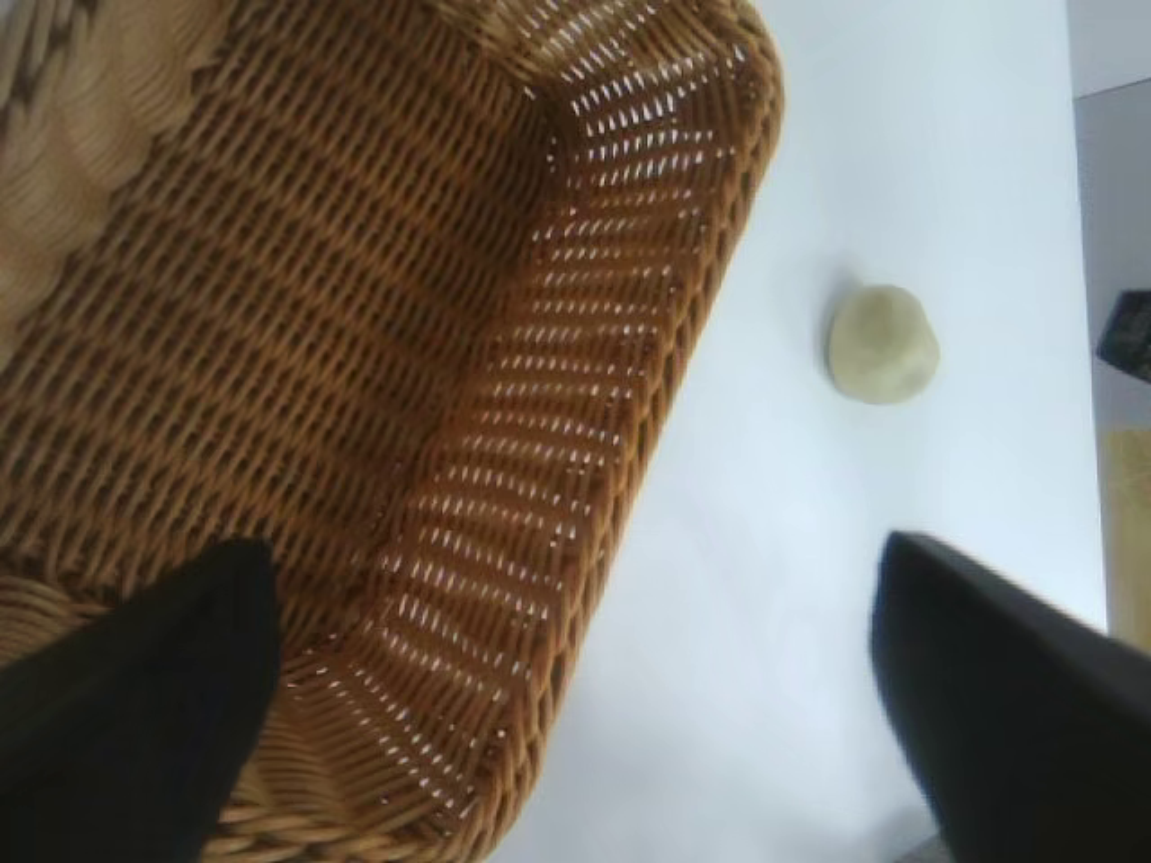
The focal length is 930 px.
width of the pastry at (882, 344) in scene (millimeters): 55
